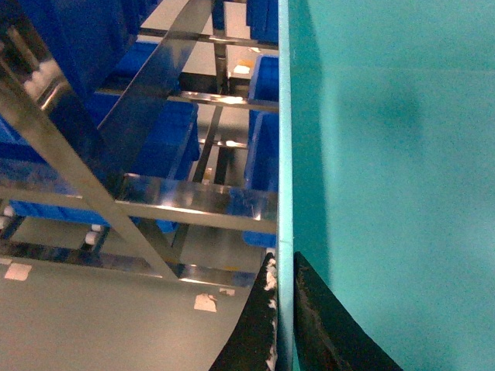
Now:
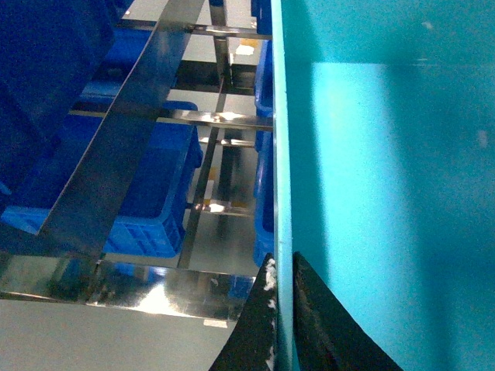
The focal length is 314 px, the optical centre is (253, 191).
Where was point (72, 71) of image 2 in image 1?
[106, 54]
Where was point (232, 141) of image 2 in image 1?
[227, 143]
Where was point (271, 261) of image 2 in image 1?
on the gripper
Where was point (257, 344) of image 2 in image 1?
on the gripper
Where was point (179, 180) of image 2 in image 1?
[180, 162]
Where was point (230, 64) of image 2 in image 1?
[228, 78]
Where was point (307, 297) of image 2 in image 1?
on the gripper
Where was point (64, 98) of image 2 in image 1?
[99, 73]
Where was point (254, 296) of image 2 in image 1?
on the gripper
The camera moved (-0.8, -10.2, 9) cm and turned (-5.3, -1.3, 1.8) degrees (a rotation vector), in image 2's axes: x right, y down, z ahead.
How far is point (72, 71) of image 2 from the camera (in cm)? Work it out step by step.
Match in image 1: (106, 54)
Lens distortion: small
Without the rotation = (106, 54) rotated by (5.3, 1.3, -1.8) degrees = (103, 24)
Shift in y = 24 − 71 = -47 px
Pixels from centre = 24 − 191 = -167 px
Depth = (focal length × move down − pixels from centre × move ahead) / shift = (314 × (-10.2) − (-167) × 9) / (-47) = (-3202.8 − (-1503)) / (-47) = -1699.8 / (-47) = 36.2 cm
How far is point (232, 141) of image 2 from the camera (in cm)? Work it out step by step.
Match in image 1: (227, 143)
Lens distortion: small
Without the rotation = (227, 143) rotated by (5.3, 1.3, -1.8) degrees = (232, 114)
Shift in y = 114 − 141 = -27 px
Pixels from centre = 114 − 191 = -77 px
Depth = (focal length × move down − pixels from centre × move ahead) / shift = (314 × (-10.2) − (-77) × 9) / (-27) = (-3202.8 − (-693)) / (-27) = -2509.8 / (-27) = 93.0 cm
